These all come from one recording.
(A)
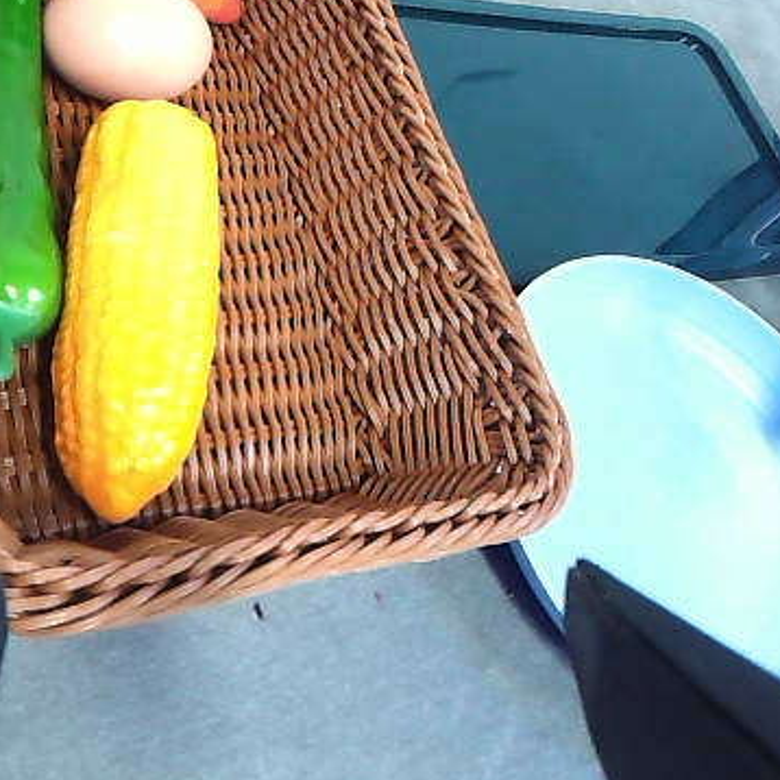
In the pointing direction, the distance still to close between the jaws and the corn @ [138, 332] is 16 cm.
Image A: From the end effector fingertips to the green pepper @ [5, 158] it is 22 cm.
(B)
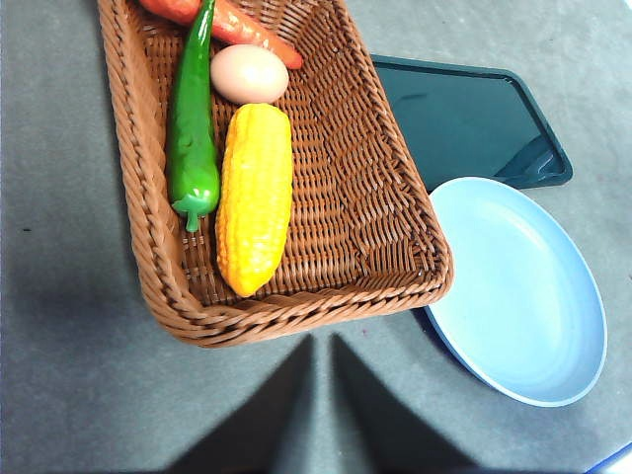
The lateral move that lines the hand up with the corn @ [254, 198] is 4 cm left.
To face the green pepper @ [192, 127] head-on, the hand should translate 9 cm left and 4 cm up.
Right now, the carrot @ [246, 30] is 31 cm from the gripper tips.
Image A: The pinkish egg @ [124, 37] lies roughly 26 cm from the fingertips.
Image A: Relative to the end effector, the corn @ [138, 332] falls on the left.
